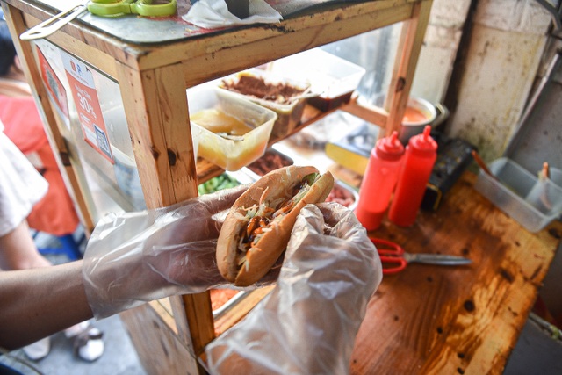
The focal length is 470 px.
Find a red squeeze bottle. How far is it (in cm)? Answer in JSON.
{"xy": [413, 178], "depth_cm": 83.2}
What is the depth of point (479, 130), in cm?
104.1
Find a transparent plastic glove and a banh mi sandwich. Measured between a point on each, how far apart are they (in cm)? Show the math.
Transparent plastic glove: pixel (154, 254), depth ≈ 54.4 cm
Banh mi sandwich: pixel (266, 221), depth ≈ 53.1 cm
Offset in the image plane ≈ 13.5 cm
Depth offset = 54.4 − 53.1 = 1.3 cm
Distance = √(offset in the image plane² + depth offset²) = √(13.5² + 1.3²) = 13.6 cm
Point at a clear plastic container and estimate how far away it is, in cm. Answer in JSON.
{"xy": [322, 75], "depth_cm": 84.3}
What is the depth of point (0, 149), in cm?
86.0
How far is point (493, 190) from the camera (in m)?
0.937
